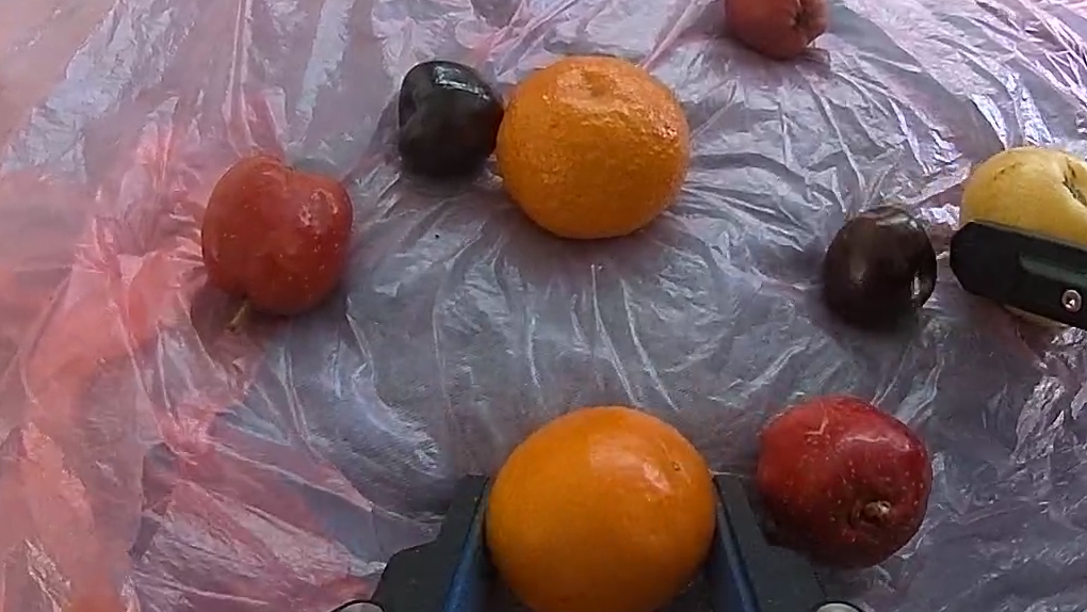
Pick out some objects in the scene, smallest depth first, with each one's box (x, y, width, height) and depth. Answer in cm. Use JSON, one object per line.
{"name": "red fruit", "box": [756, 396, 175, 172], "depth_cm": 10.9}
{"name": "red fruit", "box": [201, 156, 152, 160], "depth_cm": 11.7}
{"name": "dark brown fruit", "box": [822, 206, 115, 123], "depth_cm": 14.5}
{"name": "dark brown fruit", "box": [398, 60, 106, 117], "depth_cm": 14.6}

